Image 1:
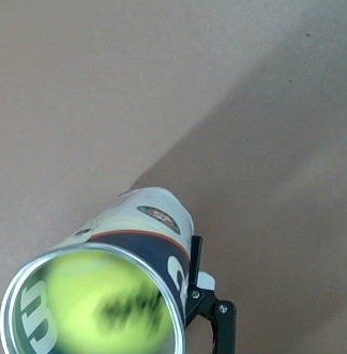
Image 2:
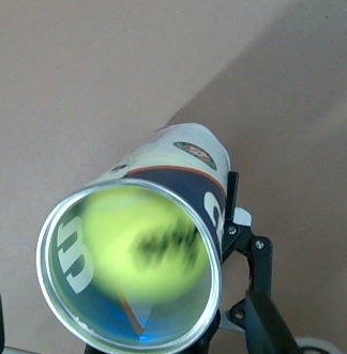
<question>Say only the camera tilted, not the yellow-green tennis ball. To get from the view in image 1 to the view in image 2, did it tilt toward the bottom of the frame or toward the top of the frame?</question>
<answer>Toward the bottom of the frame.</answer>
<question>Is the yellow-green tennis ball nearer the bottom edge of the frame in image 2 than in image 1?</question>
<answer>No.</answer>
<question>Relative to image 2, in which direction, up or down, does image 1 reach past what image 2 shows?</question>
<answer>Up.</answer>
